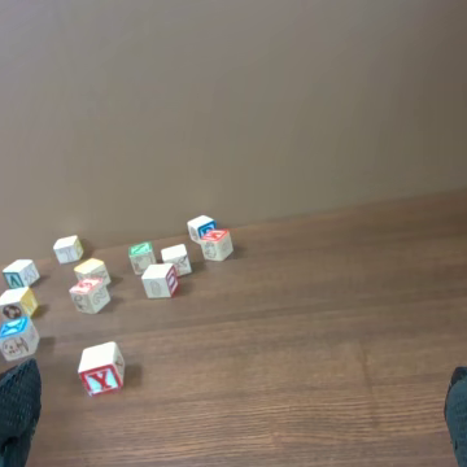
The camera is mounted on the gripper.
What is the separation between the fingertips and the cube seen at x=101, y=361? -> about 30.8 cm
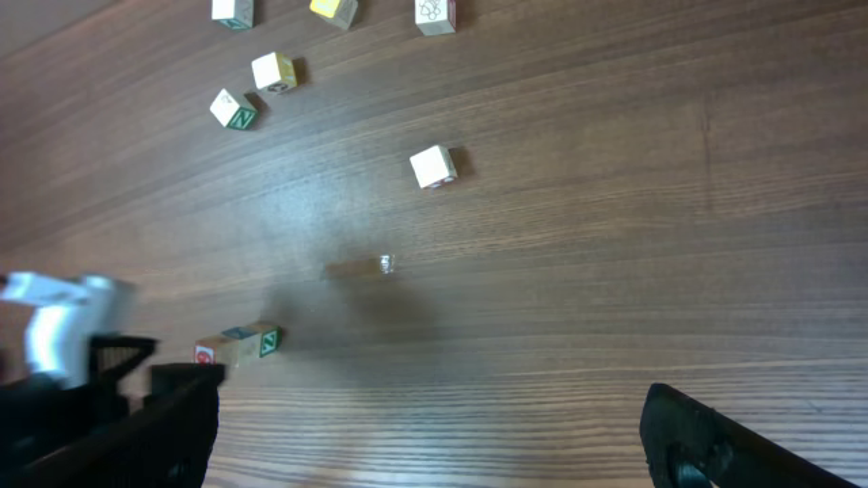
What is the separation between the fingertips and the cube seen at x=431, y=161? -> about 32.8 cm
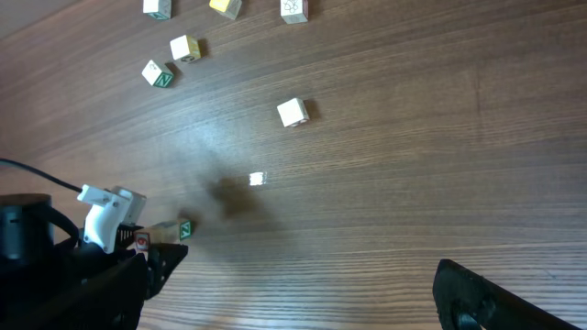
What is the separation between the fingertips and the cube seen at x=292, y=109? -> about 32.8 cm
